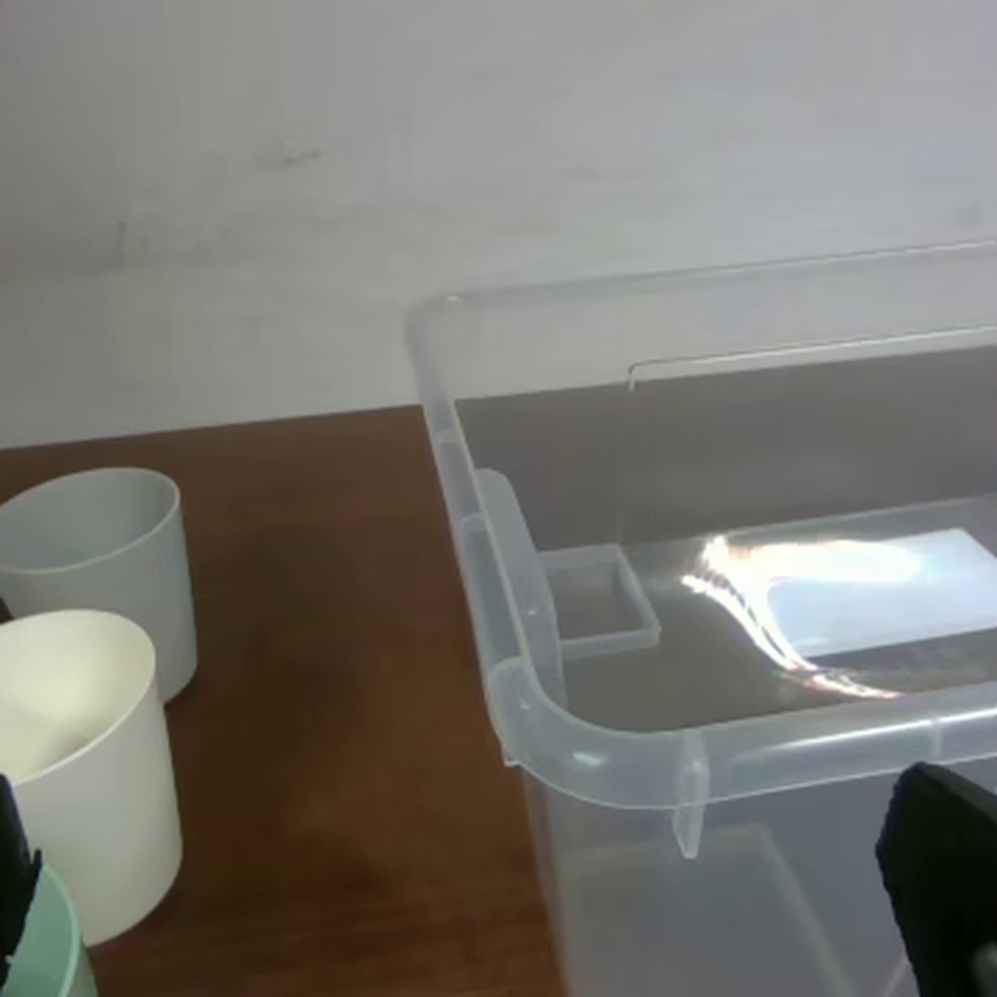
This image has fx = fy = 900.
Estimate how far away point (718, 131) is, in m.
0.557
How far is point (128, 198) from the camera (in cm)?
54.0
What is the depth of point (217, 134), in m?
0.527
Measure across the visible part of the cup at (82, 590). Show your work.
Physical span ≈ 6.6 cm
Edges: (4, 599), (188, 579)
Apparent span = √((188 − 4)² + (599 − 579)²) = 185 px
